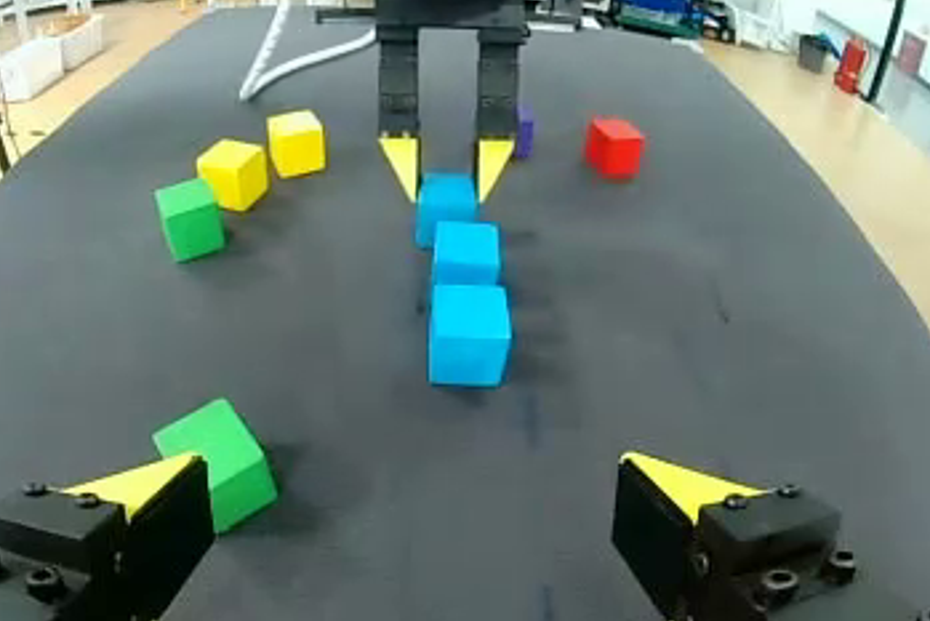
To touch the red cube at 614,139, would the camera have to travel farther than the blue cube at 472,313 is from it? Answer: Yes.
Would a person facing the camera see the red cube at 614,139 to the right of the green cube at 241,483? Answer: No.
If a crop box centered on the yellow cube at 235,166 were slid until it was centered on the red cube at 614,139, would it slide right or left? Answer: Right.
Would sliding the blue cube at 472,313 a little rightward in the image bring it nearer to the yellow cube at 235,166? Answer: No.
